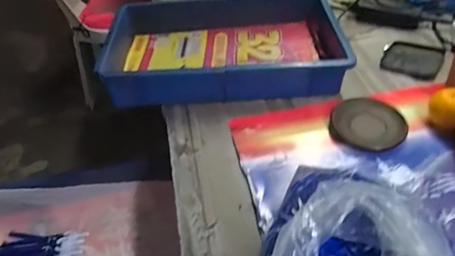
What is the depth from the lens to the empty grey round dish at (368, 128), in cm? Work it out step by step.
Opposite edges: (331, 112), (407, 136)
Real span across the line of sight ≈ 12.4 cm
Apparent span = √((407 - 331)² + (136 - 112)²) = 80 px
Focal length ≈ 400 px
Distance = focal length × real span / apparent span = 400 × 12.4 / 80 = 62.0 cm
